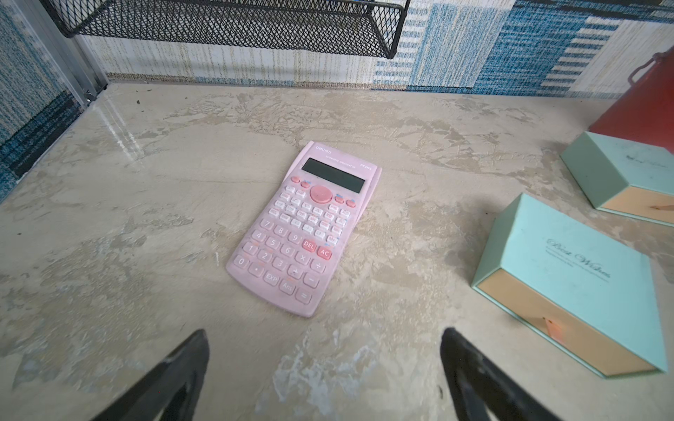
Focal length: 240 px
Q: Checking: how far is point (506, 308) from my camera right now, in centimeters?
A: 17.2 centimeters
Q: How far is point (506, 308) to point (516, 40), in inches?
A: 16.8 inches
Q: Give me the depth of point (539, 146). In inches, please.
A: 12.6 inches
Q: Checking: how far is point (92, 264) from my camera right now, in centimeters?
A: 16.6 centimeters
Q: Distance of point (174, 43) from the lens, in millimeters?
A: 338 millimeters
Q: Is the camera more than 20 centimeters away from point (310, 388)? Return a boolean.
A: false
